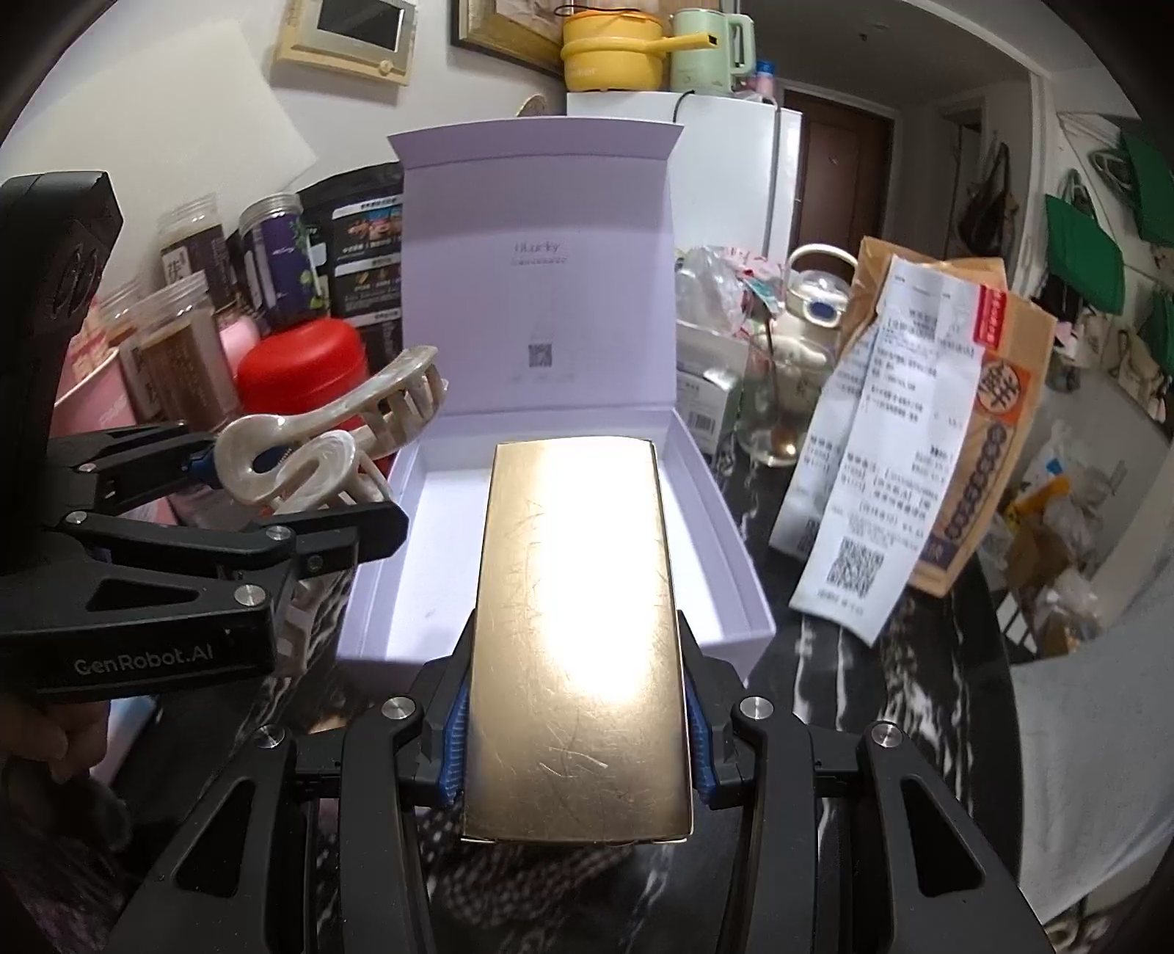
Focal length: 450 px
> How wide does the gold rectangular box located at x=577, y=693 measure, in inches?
1.7 in
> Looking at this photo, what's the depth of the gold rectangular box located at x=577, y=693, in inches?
3.4 in
